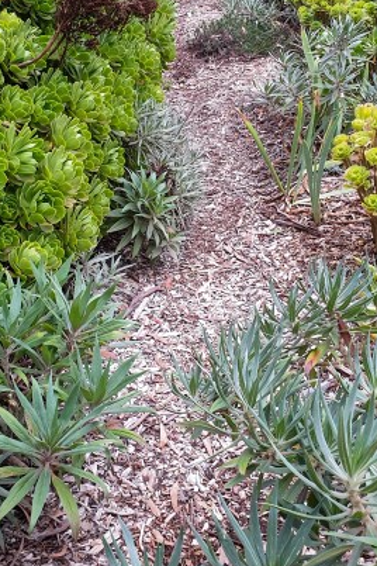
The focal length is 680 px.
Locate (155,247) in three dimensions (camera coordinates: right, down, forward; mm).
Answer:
(-165, -179, 3398)

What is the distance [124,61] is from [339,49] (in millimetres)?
1527

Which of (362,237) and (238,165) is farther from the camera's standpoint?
(238,165)

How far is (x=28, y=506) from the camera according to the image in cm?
206

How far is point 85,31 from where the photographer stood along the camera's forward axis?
2.71 metres

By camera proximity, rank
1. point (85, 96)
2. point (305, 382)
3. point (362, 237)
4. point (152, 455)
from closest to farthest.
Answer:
point (305, 382) < point (152, 455) < point (85, 96) < point (362, 237)

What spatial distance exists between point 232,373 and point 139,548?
2.18 ft

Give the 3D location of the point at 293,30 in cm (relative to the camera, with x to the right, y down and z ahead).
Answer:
(106, -254, 681)

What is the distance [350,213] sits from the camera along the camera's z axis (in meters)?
3.80

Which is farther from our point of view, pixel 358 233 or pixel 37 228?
pixel 358 233

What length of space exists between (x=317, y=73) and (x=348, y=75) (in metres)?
0.19

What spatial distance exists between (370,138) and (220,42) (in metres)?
3.77

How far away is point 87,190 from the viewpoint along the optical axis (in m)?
2.79

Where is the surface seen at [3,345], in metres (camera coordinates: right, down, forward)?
(-0.53, 0.18, 1.98)

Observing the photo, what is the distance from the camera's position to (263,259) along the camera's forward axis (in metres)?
3.46

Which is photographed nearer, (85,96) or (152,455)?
(152,455)

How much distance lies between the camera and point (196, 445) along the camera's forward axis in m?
2.38

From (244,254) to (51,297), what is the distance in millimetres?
1479

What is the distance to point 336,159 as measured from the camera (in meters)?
3.30

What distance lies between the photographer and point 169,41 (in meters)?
4.22

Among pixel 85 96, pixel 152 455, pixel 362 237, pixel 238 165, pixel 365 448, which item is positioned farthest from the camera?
pixel 238 165

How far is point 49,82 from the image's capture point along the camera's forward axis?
2715 millimetres

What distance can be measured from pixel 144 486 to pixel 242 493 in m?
0.32
